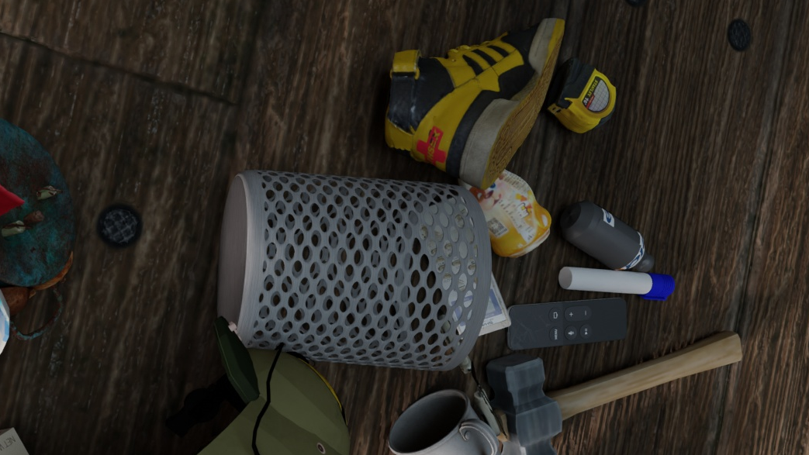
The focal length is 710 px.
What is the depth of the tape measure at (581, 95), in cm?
71.6
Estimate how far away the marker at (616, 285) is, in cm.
74.9
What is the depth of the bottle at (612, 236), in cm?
72.9
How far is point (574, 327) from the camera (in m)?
0.733
